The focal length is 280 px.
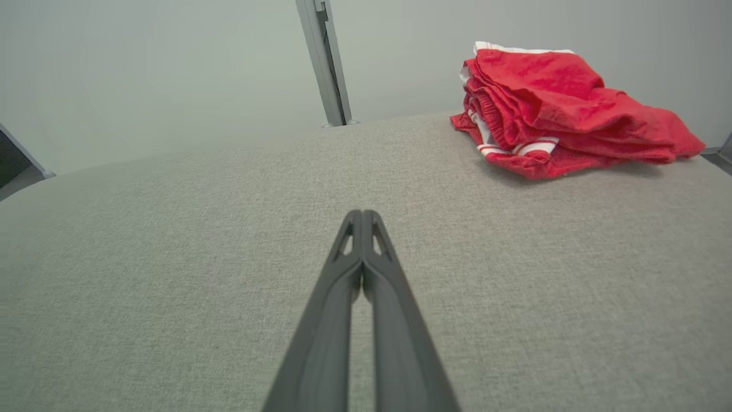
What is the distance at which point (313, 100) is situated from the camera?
0.690 metres

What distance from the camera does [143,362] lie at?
0.182m

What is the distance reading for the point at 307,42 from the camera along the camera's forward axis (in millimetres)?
611

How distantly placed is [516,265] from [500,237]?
26mm

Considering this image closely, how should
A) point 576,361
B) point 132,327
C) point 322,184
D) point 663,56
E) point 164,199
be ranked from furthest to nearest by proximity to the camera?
point 663,56, point 164,199, point 322,184, point 132,327, point 576,361

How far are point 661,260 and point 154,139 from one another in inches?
40.12

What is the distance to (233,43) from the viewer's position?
616mm

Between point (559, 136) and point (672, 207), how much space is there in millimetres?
102

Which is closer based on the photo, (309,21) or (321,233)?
(321,233)

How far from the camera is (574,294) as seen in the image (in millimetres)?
172

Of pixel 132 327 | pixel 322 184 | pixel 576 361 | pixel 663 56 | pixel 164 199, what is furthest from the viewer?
pixel 663 56

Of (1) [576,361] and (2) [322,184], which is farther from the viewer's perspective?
(2) [322,184]

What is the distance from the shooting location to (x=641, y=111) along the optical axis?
22.4cm

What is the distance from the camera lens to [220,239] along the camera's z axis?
0.255 m

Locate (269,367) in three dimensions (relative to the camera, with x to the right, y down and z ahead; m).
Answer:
(-0.058, 0.100, 0.168)

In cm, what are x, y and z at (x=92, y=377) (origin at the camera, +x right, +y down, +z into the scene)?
(-18.7, 12.1, 18.0)

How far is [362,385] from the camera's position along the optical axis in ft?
0.502

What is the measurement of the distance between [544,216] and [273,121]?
0.670 meters

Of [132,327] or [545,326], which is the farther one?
[132,327]

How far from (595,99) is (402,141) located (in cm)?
20.7

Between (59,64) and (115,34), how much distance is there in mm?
204

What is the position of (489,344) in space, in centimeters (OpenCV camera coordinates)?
(7.2, 8.2, 15.9)

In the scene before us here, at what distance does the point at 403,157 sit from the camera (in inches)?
12.50
